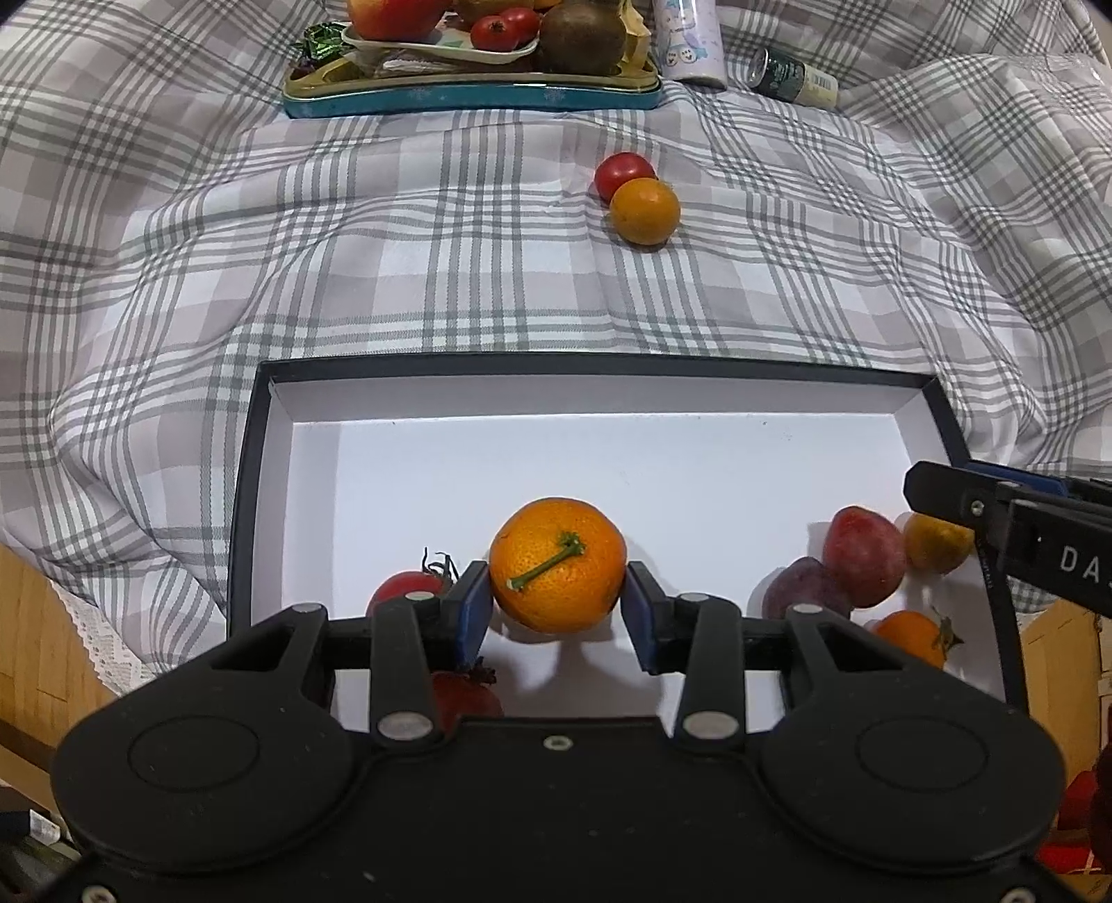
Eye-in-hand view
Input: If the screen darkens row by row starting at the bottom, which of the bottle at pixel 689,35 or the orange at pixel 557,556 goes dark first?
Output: the orange
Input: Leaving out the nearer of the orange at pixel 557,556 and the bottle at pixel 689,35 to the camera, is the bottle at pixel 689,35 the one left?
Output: yes
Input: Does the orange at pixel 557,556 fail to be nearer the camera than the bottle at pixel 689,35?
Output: no
